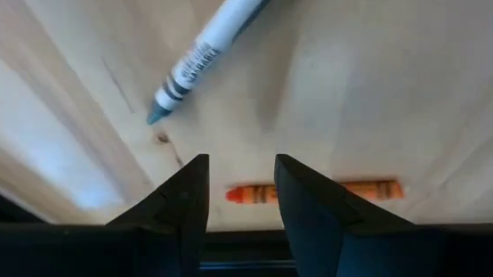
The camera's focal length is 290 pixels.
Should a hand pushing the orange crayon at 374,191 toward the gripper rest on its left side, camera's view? No
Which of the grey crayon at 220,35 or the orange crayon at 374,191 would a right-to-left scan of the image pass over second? The grey crayon
